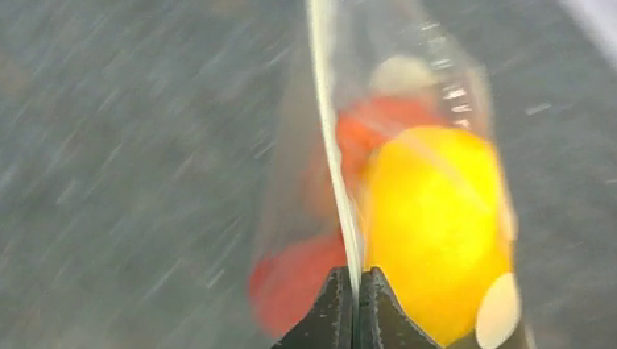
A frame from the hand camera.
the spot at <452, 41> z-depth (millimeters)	530
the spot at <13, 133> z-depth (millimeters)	376
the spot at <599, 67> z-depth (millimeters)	576
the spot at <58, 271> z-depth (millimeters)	342
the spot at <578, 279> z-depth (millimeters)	438
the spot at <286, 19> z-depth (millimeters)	485
